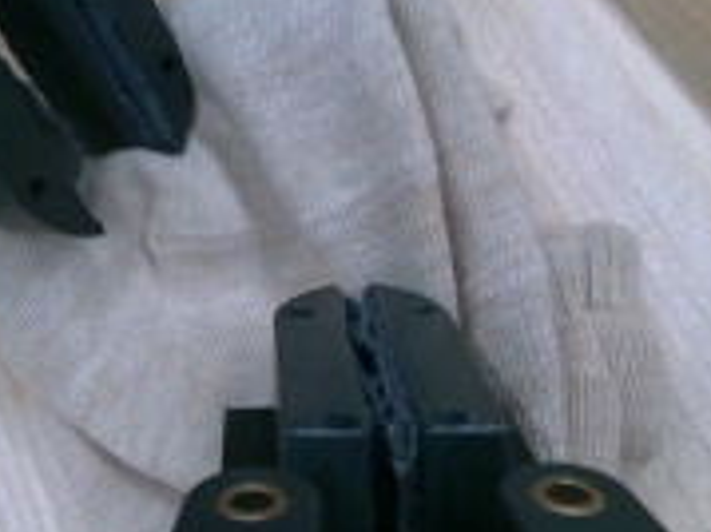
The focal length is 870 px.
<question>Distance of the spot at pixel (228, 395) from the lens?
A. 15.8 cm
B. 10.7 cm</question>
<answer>B. 10.7 cm</answer>
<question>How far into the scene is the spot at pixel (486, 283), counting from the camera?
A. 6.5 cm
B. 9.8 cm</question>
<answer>B. 9.8 cm</answer>
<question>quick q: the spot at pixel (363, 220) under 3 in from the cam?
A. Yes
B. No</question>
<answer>B. No</answer>
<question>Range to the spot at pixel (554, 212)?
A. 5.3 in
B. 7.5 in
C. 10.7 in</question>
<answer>A. 5.3 in</answer>
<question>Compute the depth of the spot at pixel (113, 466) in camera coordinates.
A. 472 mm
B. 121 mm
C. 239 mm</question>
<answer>B. 121 mm</answer>
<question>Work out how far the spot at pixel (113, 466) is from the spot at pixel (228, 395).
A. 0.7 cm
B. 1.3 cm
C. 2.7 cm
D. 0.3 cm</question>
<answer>C. 2.7 cm</answer>
